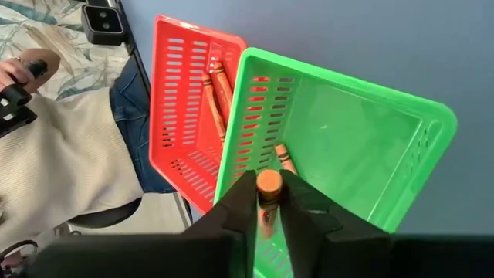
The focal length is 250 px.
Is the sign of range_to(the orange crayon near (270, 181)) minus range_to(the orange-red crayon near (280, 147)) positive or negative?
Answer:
Negative.
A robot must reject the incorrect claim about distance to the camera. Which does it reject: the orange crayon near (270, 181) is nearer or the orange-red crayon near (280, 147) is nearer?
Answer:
The orange-red crayon is nearer.
